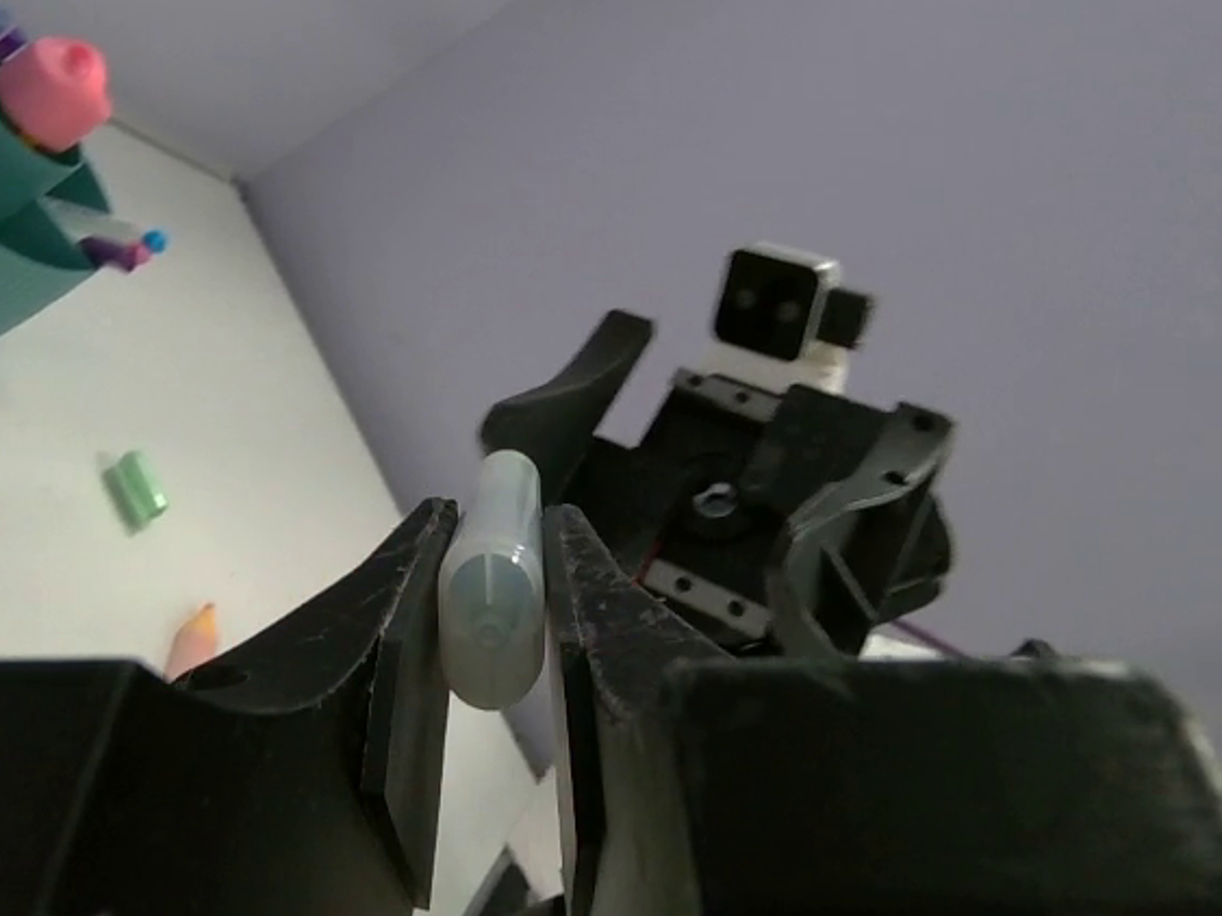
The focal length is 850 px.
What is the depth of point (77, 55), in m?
0.387
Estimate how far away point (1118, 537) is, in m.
0.750
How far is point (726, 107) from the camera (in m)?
0.850
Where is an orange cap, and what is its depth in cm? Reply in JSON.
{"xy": [46, 87], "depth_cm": 37.7}
